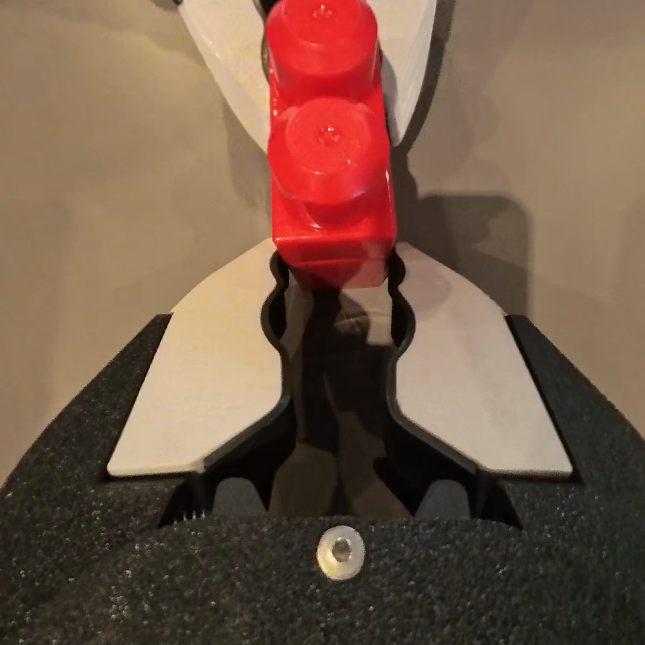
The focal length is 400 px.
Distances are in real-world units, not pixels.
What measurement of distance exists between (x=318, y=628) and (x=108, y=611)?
0.075 feet

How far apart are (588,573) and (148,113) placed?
0.676 feet

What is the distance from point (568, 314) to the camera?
14.4 cm

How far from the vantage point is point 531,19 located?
0.529 ft

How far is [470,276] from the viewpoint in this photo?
0.150 m

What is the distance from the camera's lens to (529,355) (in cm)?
8.1

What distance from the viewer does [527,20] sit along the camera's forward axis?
161 millimetres

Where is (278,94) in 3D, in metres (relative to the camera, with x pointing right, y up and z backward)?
(-0.011, 0.059, -0.097)

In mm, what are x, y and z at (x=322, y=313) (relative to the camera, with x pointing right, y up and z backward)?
(0, 5, -153)

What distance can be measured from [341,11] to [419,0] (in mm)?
47

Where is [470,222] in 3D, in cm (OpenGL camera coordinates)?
(5.9, 4.1, -15.3)

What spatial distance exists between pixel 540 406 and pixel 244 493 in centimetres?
5.2

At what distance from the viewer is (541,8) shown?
0.530ft

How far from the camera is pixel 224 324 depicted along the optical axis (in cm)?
9.2

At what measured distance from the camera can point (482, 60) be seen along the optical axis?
0.161m

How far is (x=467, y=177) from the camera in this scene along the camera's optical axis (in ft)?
0.508
